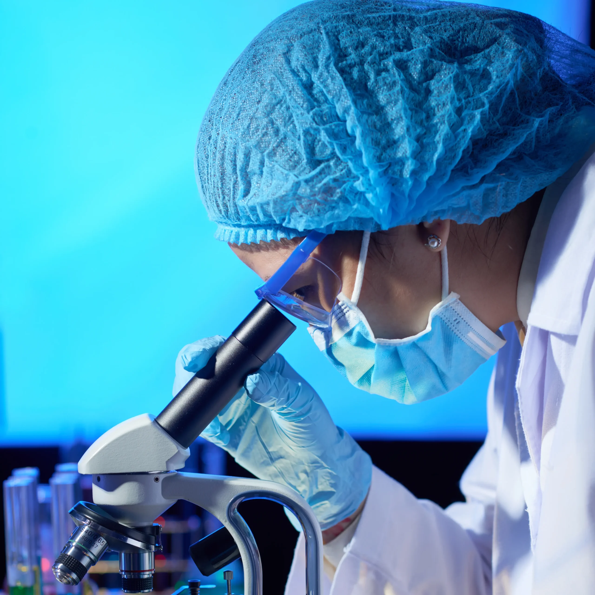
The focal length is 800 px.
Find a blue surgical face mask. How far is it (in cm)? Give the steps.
Position in the image: (410, 354)
Endpoints: (316, 343), (496, 350)
Size in pixels = √((496 - 316)² + (350 - 343)²) = 180 px
Actual size ≈ 12.3 cm
Distance = focal length × actual size / size in pixels = 800 × 12.3 / 180 = 54.7 cm
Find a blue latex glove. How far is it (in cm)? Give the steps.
Position in the image: (285, 435)
Endpoints: (186, 347), (362, 501)
Size in pixels = √((362 - 186)² + (501 - 347)²) = 234 px
Actual size ≈ 17.7 cm
Distance = focal length × actual size / size in pixels = 800 × 17.7 / 234 = 60.5 cm
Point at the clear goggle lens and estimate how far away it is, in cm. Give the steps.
Position in the image: (308, 293)
Endpoints: (272, 304), (340, 283)
Size in pixels = √((340 - 272)² + (304 - 283)²) = 71 px
Actual size ≈ 4.7 cm
Distance = focal length × actual size / size in pixels = 800 × 4.7 / 71 = 53.0 cm
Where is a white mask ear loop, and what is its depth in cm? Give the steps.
Position in the image: (360, 267)
Endpoints: (355, 304), (366, 232)
Size in pixels = √((366 - 355)² + (304 - 232)²) = 73 px
Actual size ≈ 4.7 cm
Distance = focal length × actual size / size in pixels = 800 × 4.7 / 73 = 51.5 cm
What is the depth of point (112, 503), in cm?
45.6
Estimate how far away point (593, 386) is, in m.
0.45
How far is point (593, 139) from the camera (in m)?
0.51
